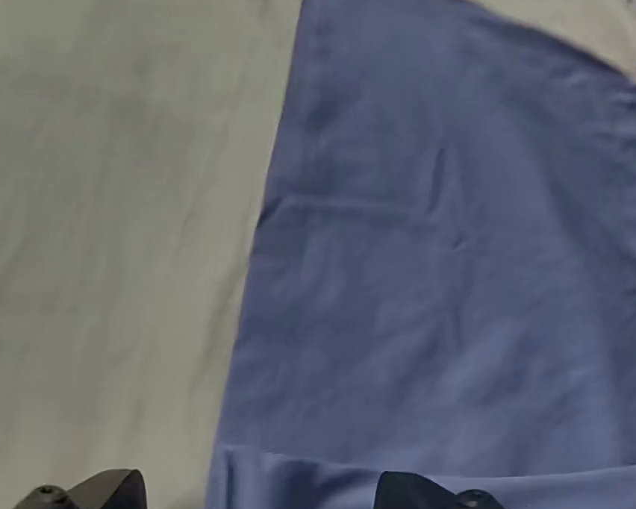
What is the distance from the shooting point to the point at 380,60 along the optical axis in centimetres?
25.5

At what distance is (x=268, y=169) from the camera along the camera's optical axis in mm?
188

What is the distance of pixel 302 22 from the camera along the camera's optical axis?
26.1 cm

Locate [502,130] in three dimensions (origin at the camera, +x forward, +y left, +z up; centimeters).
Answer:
(25.0, -11.8, 7.9)

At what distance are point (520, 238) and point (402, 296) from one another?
3.24 inches

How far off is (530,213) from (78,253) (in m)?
0.224

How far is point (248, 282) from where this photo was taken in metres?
0.161

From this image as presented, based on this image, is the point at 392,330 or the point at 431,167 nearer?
the point at 392,330

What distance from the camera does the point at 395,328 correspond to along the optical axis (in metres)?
0.169

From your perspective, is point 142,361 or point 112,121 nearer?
point 142,361

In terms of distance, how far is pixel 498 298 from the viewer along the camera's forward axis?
0.190 meters

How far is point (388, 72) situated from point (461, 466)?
22.0cm

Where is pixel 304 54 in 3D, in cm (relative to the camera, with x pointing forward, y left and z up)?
(24.0, 0.5, 12.1)

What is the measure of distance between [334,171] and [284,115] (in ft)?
0.136

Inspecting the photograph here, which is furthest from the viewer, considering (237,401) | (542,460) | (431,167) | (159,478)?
(431,167)

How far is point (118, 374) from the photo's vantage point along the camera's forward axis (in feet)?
0.431

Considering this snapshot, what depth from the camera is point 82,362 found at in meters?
0.129

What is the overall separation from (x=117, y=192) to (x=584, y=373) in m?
0.238

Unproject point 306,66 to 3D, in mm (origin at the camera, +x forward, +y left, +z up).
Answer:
(234, 4, 110)

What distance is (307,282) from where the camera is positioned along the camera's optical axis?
0.167 meters

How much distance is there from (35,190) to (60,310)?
0.200ft

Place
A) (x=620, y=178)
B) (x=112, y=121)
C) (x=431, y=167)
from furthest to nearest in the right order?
(x=620, y=178), (x=431, y=167), (x=112, y=121)

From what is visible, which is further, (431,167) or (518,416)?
(431,167)
